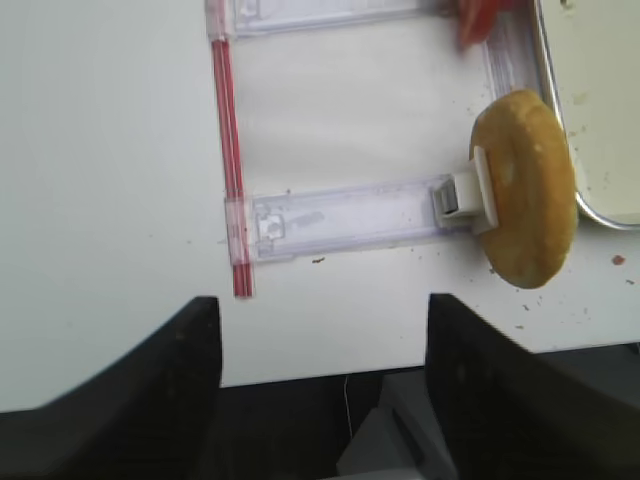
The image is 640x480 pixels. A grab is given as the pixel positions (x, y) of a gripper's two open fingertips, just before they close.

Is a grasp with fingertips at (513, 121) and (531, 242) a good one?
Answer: No

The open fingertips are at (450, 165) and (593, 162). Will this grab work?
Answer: Yes

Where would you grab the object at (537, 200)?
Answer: [[461, 166], [583, 196]]

